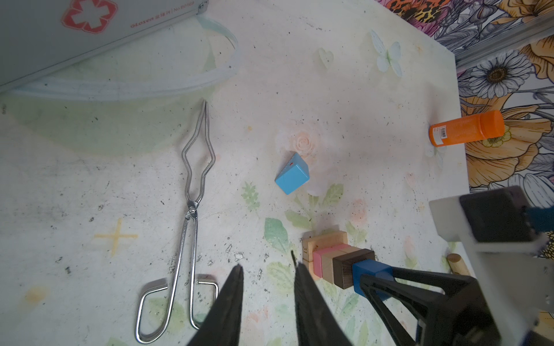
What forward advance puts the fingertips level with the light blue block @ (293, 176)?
0.165 m.

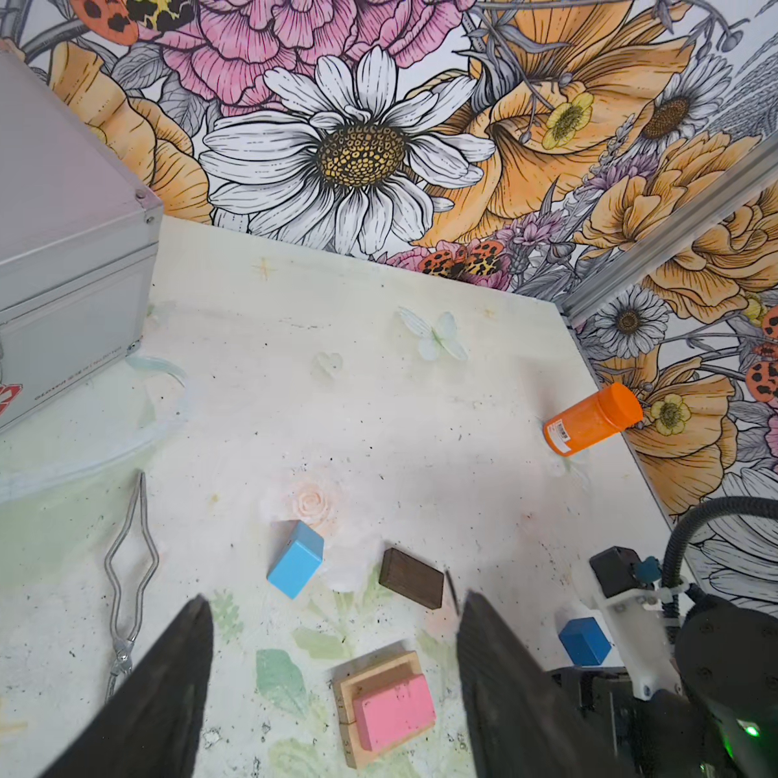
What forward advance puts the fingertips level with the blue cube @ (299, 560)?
0.192 m.

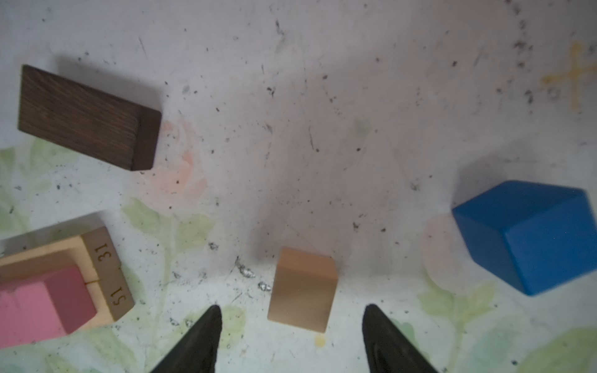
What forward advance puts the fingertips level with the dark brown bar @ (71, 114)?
0.043 m.

